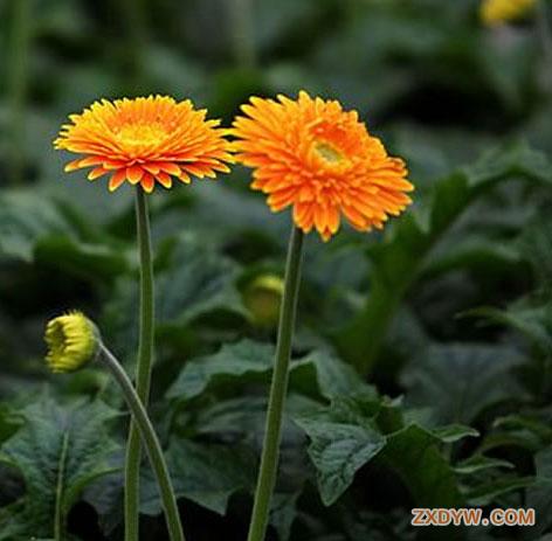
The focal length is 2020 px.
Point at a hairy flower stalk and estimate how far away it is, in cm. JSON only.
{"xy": [143, 369], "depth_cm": 109.4}
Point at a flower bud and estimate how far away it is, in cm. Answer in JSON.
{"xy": [70, 342], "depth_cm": 104.2}
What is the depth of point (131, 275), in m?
1.471
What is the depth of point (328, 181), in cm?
99.7
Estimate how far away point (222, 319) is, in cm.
142.7
